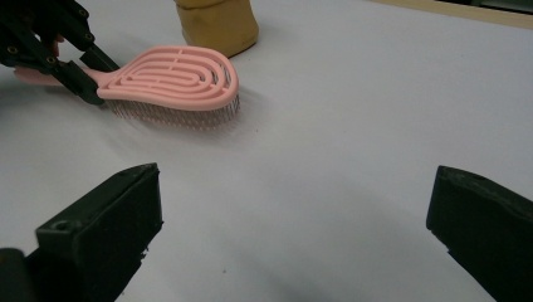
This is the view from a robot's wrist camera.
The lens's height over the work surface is one hundred fifty-five millimetres.
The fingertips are sixty-six millimetres off the work surface.
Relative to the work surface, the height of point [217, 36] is thirty millimetres.
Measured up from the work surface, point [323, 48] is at zero millimetres.
